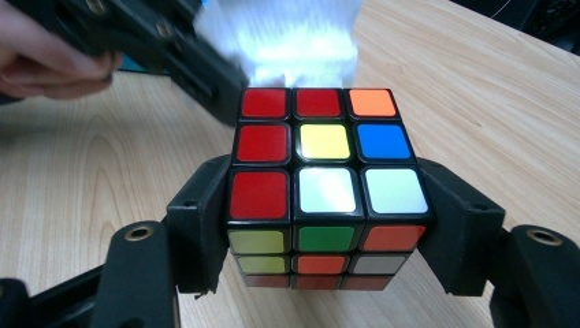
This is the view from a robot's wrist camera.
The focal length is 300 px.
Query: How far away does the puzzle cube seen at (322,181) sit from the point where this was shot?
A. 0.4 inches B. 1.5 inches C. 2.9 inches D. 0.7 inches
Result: C.
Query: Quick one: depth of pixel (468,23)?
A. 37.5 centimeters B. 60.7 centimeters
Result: A.
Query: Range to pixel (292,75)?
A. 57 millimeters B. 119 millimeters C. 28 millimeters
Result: B.
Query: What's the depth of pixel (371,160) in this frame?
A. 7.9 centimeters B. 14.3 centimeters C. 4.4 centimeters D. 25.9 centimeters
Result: A.
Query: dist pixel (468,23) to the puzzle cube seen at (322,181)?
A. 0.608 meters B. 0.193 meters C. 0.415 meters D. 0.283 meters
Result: C.
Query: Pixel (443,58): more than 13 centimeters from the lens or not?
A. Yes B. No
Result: A.
